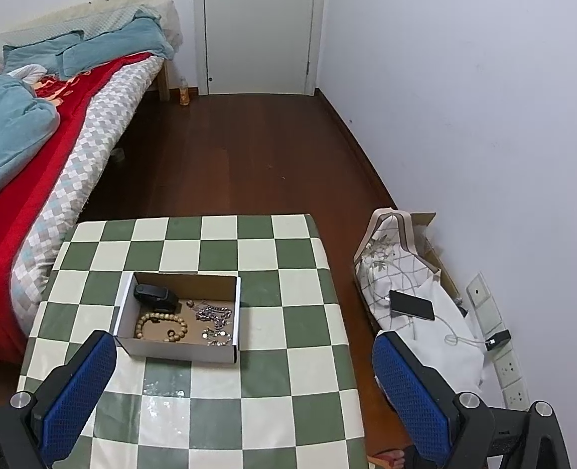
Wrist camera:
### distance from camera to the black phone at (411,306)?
0.843 m

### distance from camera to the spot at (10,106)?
0.652 m

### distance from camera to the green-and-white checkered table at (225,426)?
0.374 m

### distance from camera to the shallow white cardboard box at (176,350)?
0.401 m

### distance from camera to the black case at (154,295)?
0.452 m

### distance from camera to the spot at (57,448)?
0.050 m

